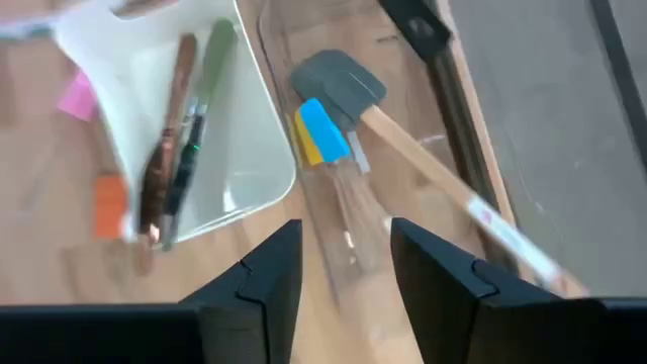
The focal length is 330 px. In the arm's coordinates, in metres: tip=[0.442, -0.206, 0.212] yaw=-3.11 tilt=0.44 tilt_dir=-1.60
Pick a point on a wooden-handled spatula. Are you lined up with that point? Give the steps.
Wooden-handled spatula: at (425, 166)
Spot straight below the gripper: (327, 216)
Offset right in the image ≈ 0.073 m
Offset up in the image ≈ 0.042 m
Image right, in the arm's axes = (cos(yaw), sin(yaw)) = (cos(-3.11), sin(-3.11)) = (-1.000, -0.032)
Image up, in the arm's axes = (-sin(yaw), cos(yaw)) = (0.032, -1.000)
Move = offset right * image right + offset up * image up = 0.073 * (-1.000, -0.032) + 0.042 * (0.032, -1.000) = (-0.072, -0.044) m
Goal = tip + move = (0.442, -0.206) + (-0.072, -0.044) = (0.370, -0.250) m
Length of the move = sqrt((-0.072)^2 + (-0.044)^2) = 0.084 m
Lined up (within 0.02 m)? 0.084 >= 0.02, so no
